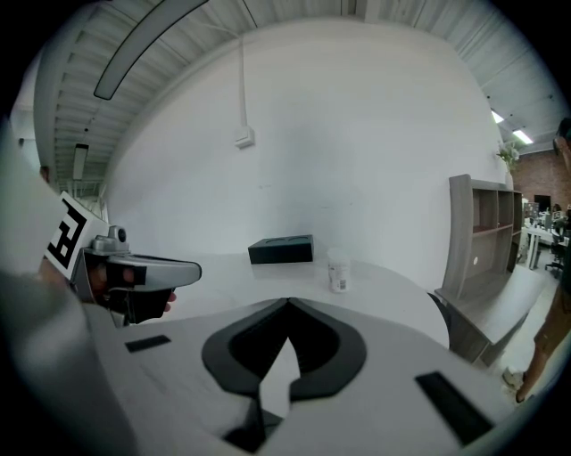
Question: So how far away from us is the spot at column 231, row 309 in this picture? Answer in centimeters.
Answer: The camera is 26 cm from the spot at column 231, row 309.

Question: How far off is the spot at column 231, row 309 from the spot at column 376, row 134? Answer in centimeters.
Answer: I get 81 cm.

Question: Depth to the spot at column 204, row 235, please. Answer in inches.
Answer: 28 in from the camera.

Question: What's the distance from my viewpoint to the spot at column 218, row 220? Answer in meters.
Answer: 0.68 m.

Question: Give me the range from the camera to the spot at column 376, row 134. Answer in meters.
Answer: Approximately 0.46 m.

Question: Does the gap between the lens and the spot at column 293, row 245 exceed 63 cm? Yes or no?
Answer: no

